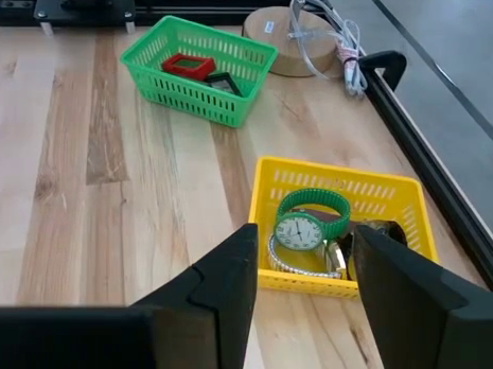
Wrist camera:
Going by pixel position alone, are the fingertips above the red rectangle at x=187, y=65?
Nope
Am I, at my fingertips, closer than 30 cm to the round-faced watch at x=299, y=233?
Yep
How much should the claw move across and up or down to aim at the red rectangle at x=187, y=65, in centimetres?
11.9 cm left, 4.0 cm up
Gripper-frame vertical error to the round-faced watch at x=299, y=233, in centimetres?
8.8 cm down
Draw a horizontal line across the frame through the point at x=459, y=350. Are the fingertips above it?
Yep
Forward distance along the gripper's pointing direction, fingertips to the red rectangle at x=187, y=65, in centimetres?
About 35.2 cm
